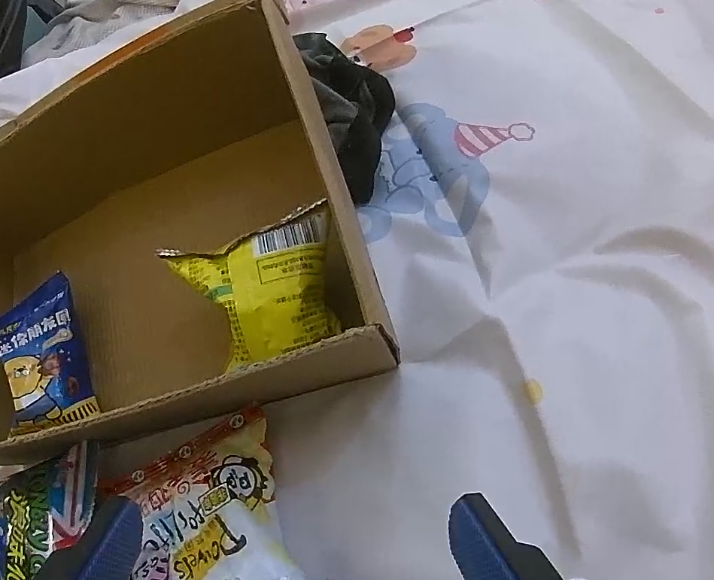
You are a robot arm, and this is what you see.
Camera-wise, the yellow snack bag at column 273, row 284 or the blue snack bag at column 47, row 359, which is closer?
yellow snack bag
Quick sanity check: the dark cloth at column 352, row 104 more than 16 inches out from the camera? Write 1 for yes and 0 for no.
0
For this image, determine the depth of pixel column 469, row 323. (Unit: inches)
8.7
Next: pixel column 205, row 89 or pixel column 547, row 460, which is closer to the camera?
pixel column 547, row 460
